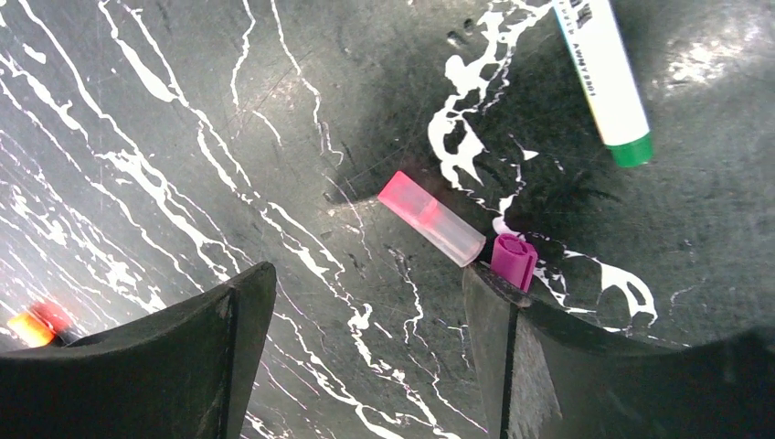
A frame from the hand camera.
A person stands in front of the camera, facing it. Which of their hands, right or left, is farther from the magenta cap seen at (514, 255)?
right
Would turning the camera left swing it away from or toward the magenta cap seen at (514, 255)?
away from
